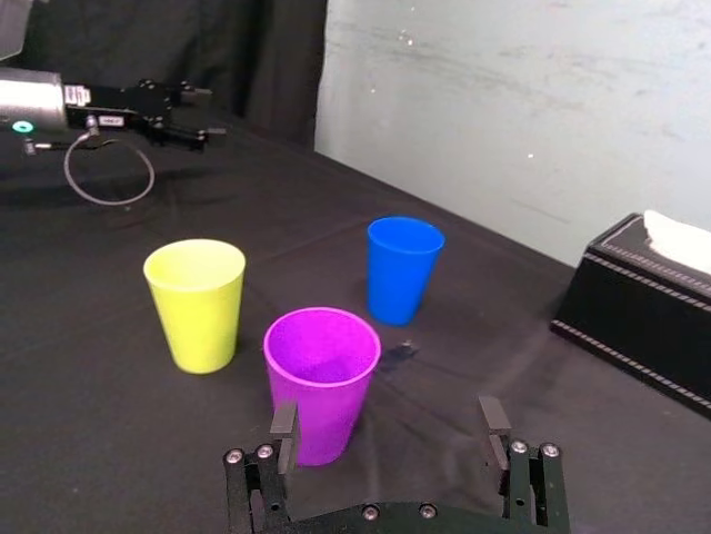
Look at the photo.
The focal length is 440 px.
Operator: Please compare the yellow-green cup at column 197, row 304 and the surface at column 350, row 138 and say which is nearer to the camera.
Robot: The yellow-green cup at column 197, row 304.
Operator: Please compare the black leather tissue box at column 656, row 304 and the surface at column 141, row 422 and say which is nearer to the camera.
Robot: The surface at column 141, row 422.
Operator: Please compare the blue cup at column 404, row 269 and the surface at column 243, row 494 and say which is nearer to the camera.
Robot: The surface at column 243, row 494.
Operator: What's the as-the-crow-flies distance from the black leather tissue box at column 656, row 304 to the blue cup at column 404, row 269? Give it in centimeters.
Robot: 19.9 centimeters.
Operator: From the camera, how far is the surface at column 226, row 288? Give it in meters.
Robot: 0.277 meters.
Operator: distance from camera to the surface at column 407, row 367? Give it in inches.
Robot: 13.7 inches.
